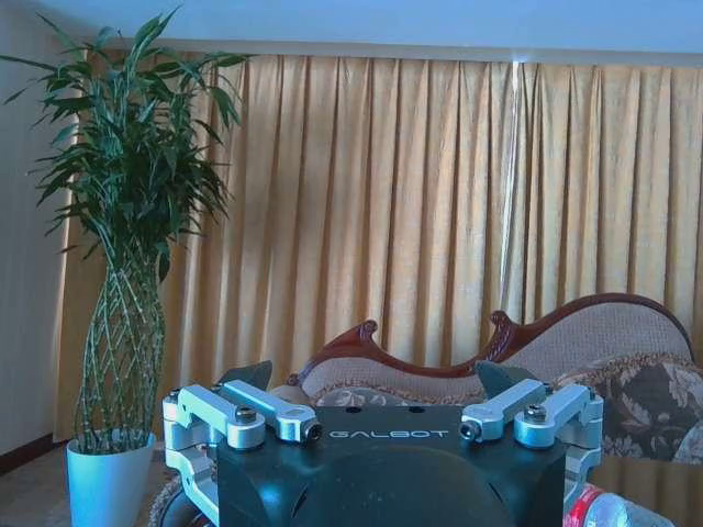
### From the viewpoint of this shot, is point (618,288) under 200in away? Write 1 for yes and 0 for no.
1

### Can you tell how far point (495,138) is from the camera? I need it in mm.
2417mm

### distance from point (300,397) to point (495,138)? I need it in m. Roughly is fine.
1.75m

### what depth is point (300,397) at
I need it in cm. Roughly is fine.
168cm

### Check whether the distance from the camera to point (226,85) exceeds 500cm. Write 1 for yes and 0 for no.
0

